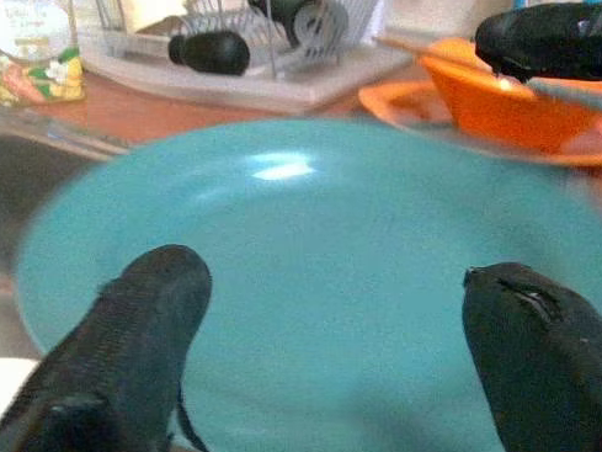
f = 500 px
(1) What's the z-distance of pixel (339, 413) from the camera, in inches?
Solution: 5.8 in
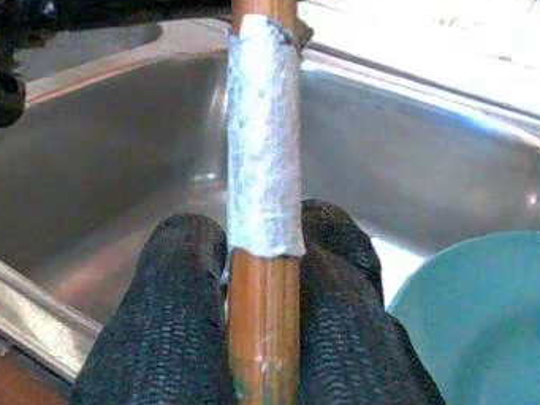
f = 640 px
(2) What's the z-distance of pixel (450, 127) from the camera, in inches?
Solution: 20.3 in
